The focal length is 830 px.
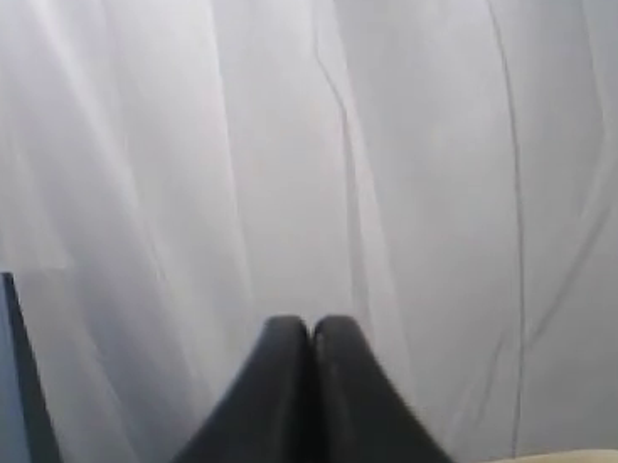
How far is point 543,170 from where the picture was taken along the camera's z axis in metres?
0.844

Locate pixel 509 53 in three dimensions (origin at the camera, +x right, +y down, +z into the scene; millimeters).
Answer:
(203, -180, 827)

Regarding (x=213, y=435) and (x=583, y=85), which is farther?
(x=583, y=85)

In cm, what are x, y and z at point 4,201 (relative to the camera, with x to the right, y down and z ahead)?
(-34.8, -3.5, 94.9)

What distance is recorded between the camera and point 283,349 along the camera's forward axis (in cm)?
10.4

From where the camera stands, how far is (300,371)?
99mm

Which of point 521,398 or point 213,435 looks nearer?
point 213,435

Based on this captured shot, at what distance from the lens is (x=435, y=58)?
32.74 inches

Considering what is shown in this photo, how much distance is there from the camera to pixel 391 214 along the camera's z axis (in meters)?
0.856

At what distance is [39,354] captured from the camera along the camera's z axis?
39.59 inches

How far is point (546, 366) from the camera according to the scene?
0.871m

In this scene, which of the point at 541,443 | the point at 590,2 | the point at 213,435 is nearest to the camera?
the point at 213,435

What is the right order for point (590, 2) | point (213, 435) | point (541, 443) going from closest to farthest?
point (213, 435) < point (590, 2) < point (541, 443)

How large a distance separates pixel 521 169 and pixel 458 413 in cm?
26.0

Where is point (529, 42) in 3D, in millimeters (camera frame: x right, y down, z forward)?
(222, -190, 825)

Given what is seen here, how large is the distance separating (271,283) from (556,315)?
294 mm

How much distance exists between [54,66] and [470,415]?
56.9 centimetres

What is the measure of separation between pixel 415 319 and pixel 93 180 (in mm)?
375

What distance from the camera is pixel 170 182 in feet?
2.878

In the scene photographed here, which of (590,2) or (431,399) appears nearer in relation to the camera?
(590,2)

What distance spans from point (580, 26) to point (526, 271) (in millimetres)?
255

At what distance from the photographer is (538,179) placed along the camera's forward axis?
845 mm

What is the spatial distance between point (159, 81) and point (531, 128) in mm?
386
